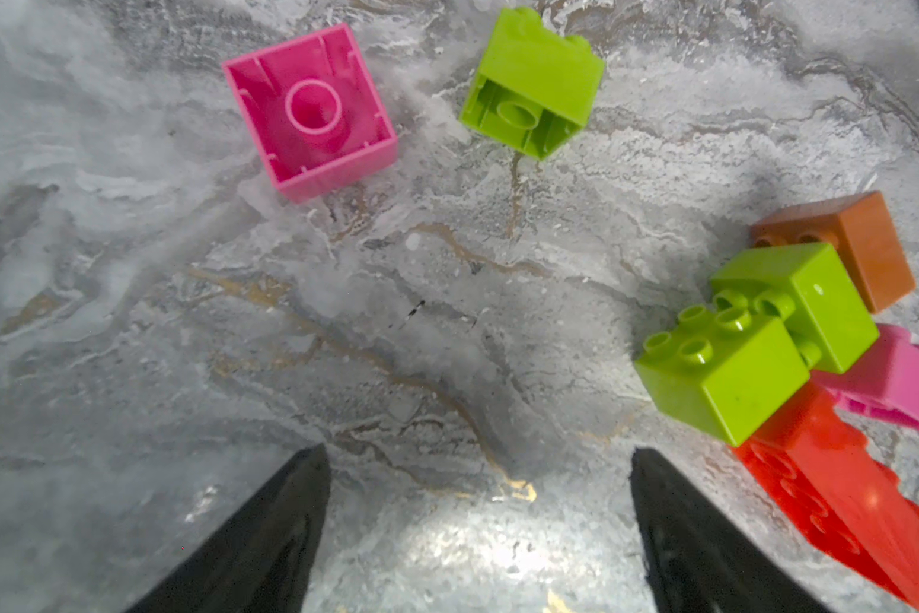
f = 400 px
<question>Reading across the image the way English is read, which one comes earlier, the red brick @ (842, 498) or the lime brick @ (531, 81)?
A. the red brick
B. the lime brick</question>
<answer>B</answer>
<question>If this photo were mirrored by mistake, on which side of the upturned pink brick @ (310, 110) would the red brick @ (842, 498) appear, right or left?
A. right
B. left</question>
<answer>B</answer>
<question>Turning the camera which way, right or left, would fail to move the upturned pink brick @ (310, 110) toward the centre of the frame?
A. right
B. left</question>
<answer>A</answer>
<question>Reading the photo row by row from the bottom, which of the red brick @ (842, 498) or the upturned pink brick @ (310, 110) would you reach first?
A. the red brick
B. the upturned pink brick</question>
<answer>A</answer>
